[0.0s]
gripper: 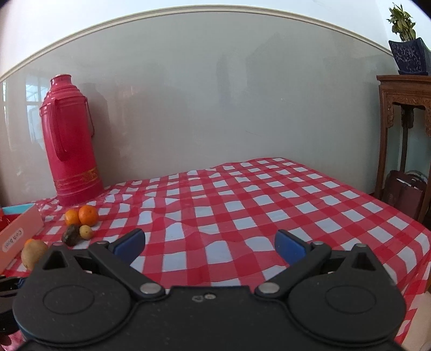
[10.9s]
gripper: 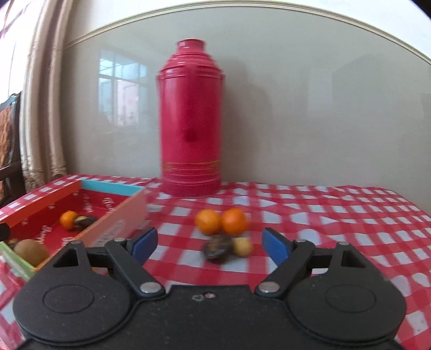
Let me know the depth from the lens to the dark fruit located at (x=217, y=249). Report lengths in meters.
0.212 metres
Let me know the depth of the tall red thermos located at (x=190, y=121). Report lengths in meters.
0.344 metres
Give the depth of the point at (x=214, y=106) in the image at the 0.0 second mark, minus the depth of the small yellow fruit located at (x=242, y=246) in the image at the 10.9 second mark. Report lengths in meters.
0.315 metres
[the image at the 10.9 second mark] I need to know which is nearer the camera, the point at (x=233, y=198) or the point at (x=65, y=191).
the point at (x=65, y=191)
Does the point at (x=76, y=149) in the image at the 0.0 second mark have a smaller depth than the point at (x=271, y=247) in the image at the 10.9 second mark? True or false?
false
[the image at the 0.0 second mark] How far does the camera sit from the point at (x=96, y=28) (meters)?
0.398 metres
